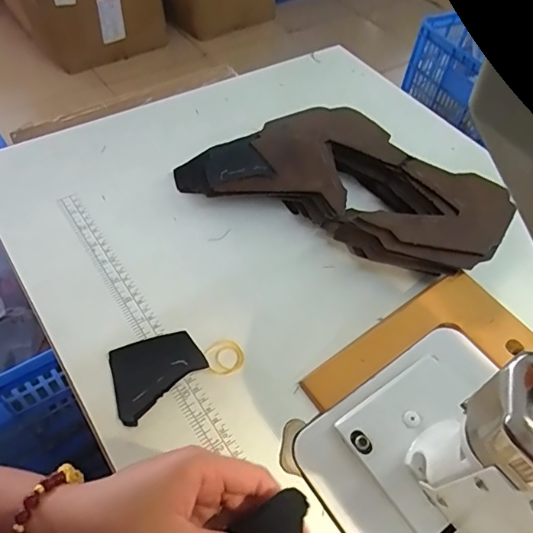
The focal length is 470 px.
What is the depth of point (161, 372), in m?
0.38
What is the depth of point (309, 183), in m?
0.47
